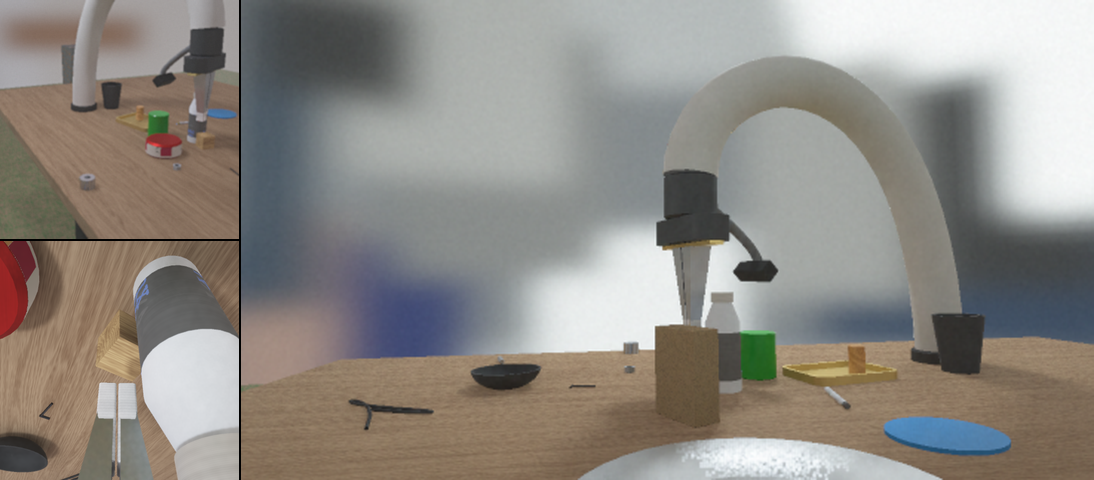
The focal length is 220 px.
[request] Give me the direct distance from the block @ [119, 347] to the bowl @ [13, 454]. Tell me briefly.
[reply] Looks like 28.8 cm.
[request] between the hex key @ [44, 411] and the block @ [119, 347] which is further from camera
Tell me briefly.
[reply] Looks like the hex key.
[request] How much farther from the camera is the bowl @ [13, 454] than the point at [201, 315]? Answer in a sentence.
[reply] That's about 24.3 cm.
[request] In this image, is the bottle @ [198, 376] over 6 cm away from the camera? Write 1 for yes and 0 for no.
[reply] 1
